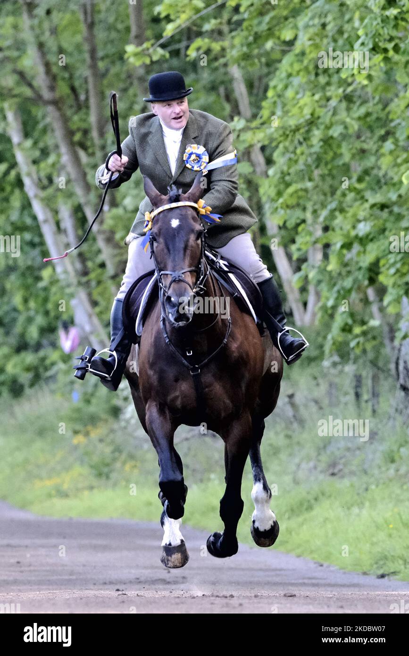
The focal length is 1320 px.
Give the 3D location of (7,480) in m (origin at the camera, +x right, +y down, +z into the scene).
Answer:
(-4.45, 3.44, 29.80)

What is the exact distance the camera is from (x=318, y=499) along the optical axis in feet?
54.6

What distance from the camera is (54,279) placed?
27703 mm

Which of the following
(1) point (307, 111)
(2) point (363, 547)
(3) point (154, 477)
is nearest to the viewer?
(2) point (363, 547)

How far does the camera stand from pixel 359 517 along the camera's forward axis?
14.4 m

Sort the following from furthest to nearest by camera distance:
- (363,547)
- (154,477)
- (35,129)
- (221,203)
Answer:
(35,129) > (154,477) > (363,547) > (221,203)

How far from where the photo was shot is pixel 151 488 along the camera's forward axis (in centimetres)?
2250

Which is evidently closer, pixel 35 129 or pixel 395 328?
pixel 395 328

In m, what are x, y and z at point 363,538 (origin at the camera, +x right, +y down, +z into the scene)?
(1.62, 2.15, 13.45)

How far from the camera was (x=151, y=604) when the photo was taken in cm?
888

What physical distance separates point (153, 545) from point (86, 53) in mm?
11236

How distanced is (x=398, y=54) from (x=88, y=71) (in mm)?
11719

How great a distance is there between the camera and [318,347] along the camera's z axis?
2150 cm

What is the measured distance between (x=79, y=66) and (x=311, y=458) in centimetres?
1204

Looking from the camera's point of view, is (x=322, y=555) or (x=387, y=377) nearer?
(x=322, y=555)

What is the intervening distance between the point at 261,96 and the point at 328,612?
19019 millimetres

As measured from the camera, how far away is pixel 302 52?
16.6 metres

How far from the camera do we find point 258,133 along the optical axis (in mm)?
16406

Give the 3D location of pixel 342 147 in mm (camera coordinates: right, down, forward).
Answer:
(1778, -2321, 16953)

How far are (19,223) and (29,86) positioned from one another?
1018 centimetres

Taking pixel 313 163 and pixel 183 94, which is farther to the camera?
pixel 313 163

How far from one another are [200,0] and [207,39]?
133 cm

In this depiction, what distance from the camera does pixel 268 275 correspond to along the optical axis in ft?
34.0
